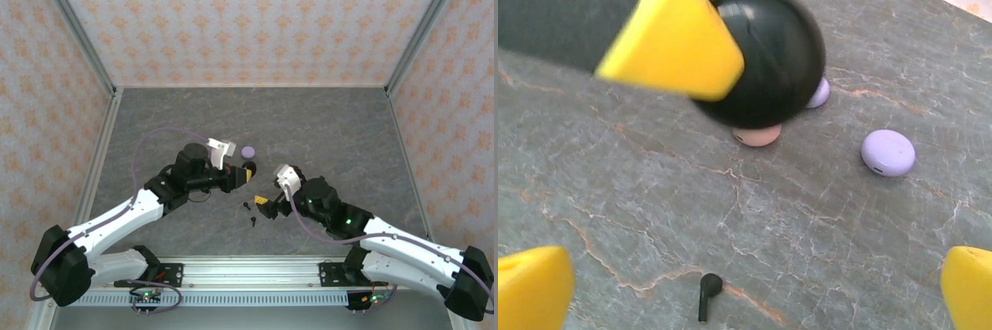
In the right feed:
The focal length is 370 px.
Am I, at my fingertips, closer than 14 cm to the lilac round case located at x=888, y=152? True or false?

False.

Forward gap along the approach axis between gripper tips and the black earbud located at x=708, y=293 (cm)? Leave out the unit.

12

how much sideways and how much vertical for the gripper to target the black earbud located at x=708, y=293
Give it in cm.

left: 4 and down: 15

